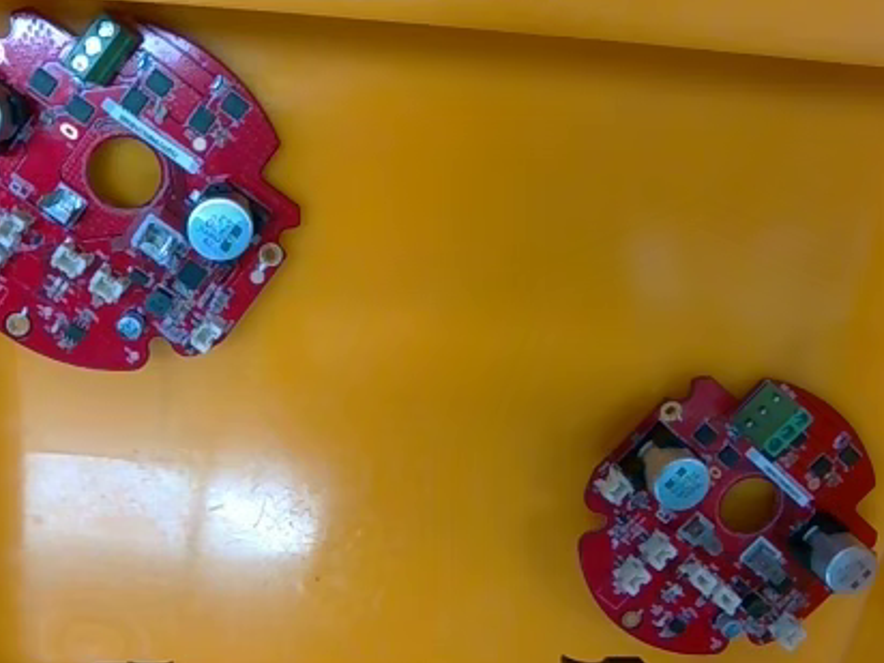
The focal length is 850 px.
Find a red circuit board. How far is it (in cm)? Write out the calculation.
Position in the image: (812, 462)
Edges: (633, 634), (821, 399)
Size in pixels = √((821 - 633)² + (634 - 399)²) = 301 px
True size ≈ 9.0 cm
Distance = focal length · true size / size in pixels = 850 · 9.0 / 301 = 25.4 cm
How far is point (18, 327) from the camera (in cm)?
22.3
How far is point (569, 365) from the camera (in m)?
0.241
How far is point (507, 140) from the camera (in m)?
0.217
